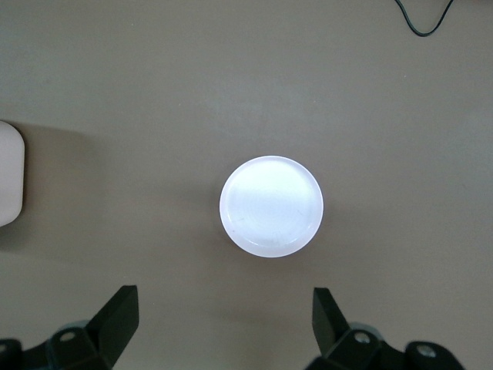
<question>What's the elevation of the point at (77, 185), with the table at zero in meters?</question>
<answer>0.000 metres</answer>
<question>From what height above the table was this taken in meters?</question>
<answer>0.544 metres</answer>
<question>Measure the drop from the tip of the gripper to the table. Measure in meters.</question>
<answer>0.389 metres</answer>
